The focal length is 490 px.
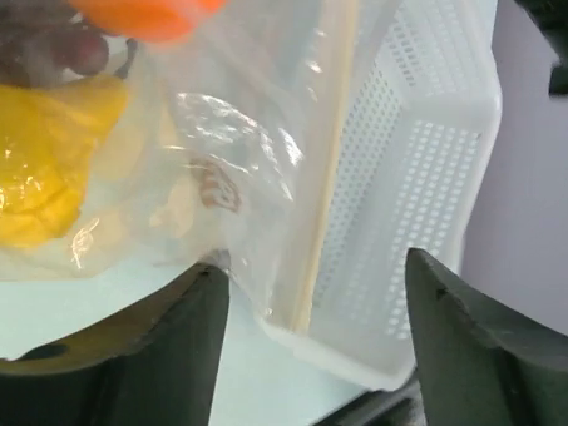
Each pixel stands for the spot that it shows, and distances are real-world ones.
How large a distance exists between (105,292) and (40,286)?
4.3 cm

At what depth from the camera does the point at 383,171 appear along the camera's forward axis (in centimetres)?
55.1

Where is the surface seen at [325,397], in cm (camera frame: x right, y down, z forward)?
(4.8, 21.5, 56.7)

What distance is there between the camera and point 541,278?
79.4 centimetres

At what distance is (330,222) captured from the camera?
502 millimetres

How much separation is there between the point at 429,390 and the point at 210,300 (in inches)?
2.26

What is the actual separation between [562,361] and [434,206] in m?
0.479

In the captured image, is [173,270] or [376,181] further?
[376,181]

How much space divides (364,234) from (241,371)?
0.642ft

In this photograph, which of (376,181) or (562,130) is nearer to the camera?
(376,181)

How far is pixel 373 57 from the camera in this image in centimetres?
34.5

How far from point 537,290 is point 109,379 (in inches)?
34.26

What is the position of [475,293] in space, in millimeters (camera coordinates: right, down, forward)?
(42, 18, 105)

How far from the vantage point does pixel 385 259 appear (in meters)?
0.525

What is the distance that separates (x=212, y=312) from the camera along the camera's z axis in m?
0.123

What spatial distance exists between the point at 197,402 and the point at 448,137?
50.5cm

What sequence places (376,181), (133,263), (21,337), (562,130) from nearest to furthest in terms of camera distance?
(21,337)
(133,263)
(376,181)
(562,130)

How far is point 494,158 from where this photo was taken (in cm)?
82.6

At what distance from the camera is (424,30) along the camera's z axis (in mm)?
469

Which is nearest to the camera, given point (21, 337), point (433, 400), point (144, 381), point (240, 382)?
point (144, 381)

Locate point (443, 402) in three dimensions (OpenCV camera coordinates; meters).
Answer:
(0.034, 0.041, 0.103)

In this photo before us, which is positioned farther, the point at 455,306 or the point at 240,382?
the point at 240,382

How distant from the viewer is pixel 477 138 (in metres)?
0.540
